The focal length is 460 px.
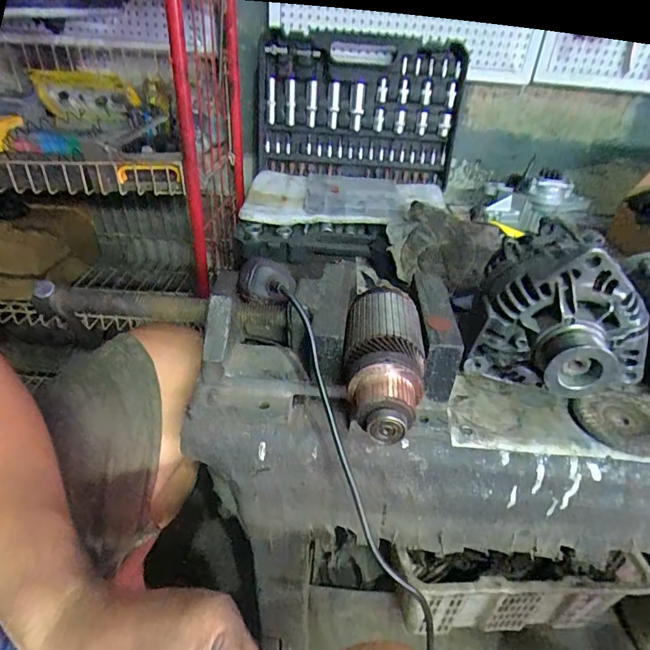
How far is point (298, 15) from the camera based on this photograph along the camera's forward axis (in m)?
0.815

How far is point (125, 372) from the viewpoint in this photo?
0.486 metres

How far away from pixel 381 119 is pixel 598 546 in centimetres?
74.2

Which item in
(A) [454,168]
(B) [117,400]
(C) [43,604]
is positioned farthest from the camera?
(A) [454,168]

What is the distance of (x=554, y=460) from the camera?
1.466 feet

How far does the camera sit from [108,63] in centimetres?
84.8

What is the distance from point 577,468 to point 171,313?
433mm

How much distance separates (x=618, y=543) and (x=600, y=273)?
0.282 meters

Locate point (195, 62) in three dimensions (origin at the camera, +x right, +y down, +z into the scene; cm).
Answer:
(-21.2, -43.2, 75.9)

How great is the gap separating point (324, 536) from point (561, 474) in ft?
0.808

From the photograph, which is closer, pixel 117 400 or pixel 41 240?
pixel 117 400

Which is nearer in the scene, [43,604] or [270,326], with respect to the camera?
[43,604]

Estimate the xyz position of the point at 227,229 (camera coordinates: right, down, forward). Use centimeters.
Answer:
(-21.7, -21.1, 102.4)

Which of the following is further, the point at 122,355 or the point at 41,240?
the point at 41,240

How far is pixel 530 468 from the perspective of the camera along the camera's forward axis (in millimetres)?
442

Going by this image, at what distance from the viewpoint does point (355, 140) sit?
846 millimetres

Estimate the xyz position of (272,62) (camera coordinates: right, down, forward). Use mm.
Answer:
(-93, -460, 808)

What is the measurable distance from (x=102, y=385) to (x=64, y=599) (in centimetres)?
24.5

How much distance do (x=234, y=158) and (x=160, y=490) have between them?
0.668 metres

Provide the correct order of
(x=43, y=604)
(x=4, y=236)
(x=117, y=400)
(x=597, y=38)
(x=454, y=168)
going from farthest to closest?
(x=454, y=168) > (x=4, y=236) > (x=597, y=38) > (x=117, y=400) > (x=43, y=604)

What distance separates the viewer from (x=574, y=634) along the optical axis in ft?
2.754

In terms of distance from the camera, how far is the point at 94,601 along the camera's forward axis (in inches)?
10.24

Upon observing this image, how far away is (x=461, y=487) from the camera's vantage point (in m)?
0.454
